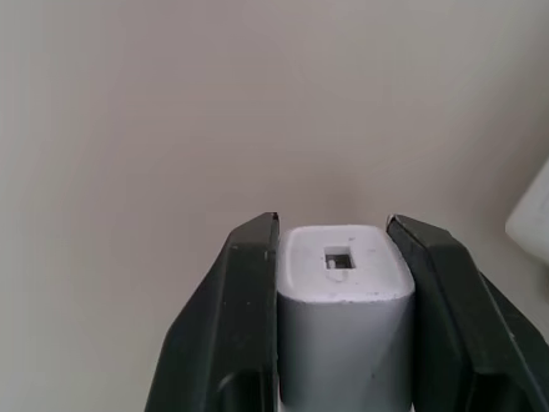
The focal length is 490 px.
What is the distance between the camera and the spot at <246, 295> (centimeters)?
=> 7.0 centimeters
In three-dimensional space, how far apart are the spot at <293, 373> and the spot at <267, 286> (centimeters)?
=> 1.6 centimeters
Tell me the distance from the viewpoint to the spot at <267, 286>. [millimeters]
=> 71 millimeters
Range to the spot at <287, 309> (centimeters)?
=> 7.3 centimeters
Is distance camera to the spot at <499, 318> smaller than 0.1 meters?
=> yes
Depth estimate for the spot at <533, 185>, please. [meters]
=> 0.095 meters
